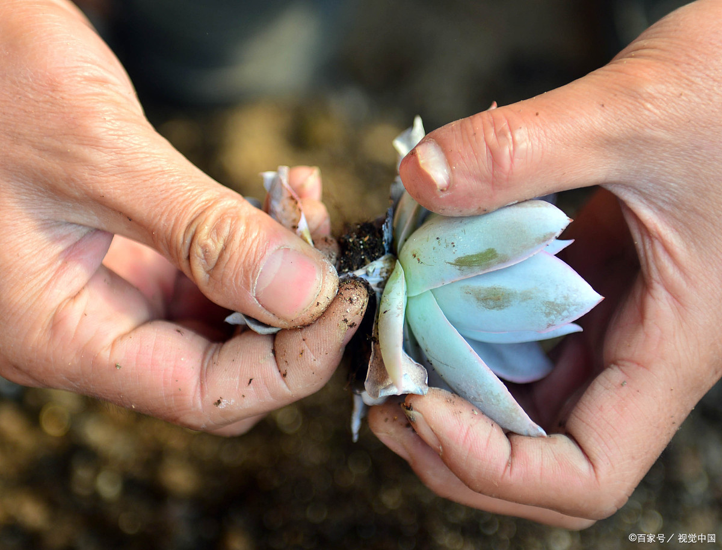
**Question:** Is the rosette of leaves's width under 0.1 m?
**Answer:** yes

